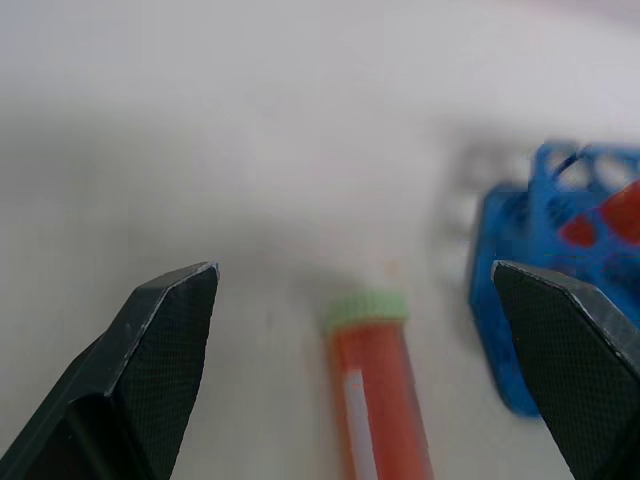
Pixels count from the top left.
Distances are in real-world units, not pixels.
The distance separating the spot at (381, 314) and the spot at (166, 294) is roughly 9.4 cm.
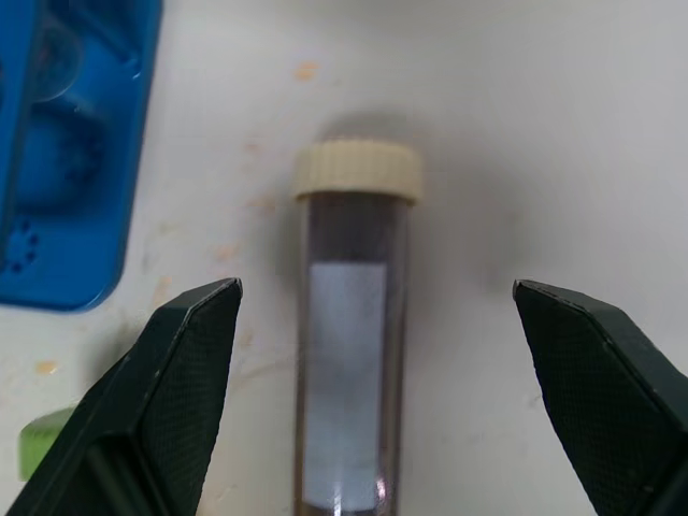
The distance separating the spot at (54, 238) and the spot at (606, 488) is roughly 15.2 cm.
